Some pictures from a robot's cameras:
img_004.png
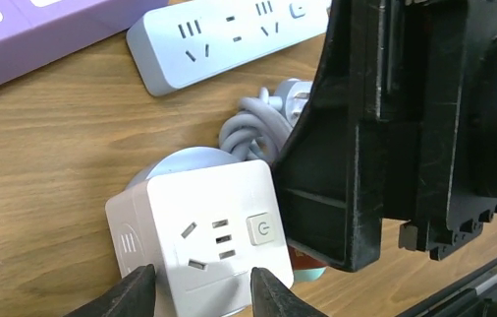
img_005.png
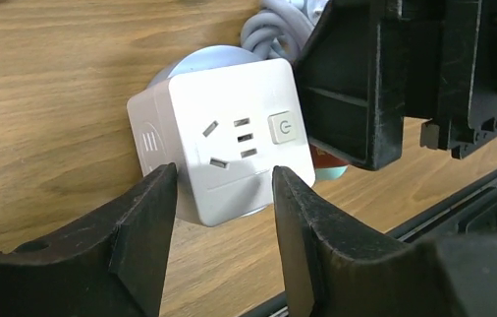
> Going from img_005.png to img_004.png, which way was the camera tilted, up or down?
Up.
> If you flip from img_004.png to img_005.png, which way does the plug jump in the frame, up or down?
Up.
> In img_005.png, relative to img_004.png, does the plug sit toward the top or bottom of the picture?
Top.
